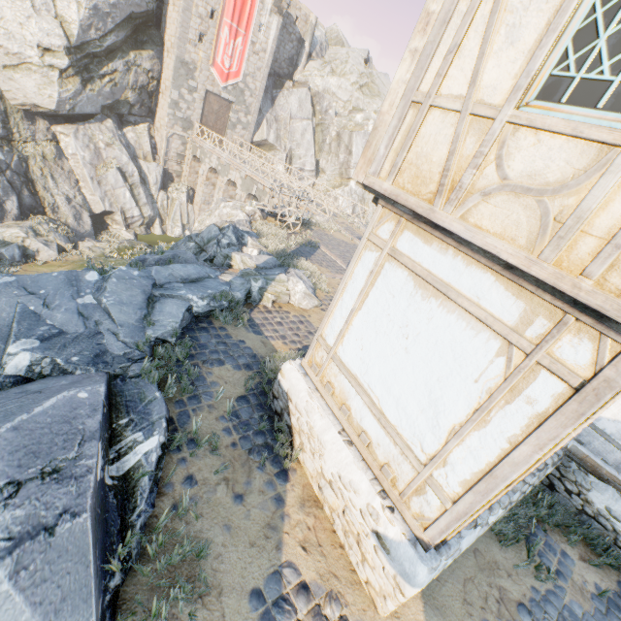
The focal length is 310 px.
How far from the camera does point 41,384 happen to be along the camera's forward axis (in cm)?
386

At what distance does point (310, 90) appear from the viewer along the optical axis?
36250 mm

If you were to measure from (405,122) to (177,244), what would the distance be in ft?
37.6

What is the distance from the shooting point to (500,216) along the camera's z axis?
9.00 ft

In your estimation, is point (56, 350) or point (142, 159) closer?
point (56, 350)

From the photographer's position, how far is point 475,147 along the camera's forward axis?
2.92 metres

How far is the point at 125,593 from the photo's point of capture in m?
3.03

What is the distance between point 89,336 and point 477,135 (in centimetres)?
600

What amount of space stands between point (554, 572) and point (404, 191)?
6.43 metres

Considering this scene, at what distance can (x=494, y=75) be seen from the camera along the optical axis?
2.80m

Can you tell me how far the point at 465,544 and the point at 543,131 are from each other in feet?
14.6

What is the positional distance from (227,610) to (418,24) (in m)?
6.57

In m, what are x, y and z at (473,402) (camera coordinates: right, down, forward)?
(1.62, 0.91, 3.10)

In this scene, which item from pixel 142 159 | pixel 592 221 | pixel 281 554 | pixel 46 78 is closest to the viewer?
pixel 592 221

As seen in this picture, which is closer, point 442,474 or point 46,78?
point 442,474

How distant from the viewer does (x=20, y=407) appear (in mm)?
3027

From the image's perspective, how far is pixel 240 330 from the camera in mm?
7199

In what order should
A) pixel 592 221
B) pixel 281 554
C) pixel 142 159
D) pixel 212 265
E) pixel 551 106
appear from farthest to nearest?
pixel 142 159
pixel 212 265
pixel 281 554
pixel 551 106
pixel 592 221

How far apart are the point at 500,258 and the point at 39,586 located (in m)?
4.23

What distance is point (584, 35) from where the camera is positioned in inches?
90.6

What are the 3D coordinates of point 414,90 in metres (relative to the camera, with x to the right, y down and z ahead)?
(1.14, -2.41, 3.41)

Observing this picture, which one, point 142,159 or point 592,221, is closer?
point 592,221

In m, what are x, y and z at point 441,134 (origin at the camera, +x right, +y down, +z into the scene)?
(1.34, -1.81, 3.20)
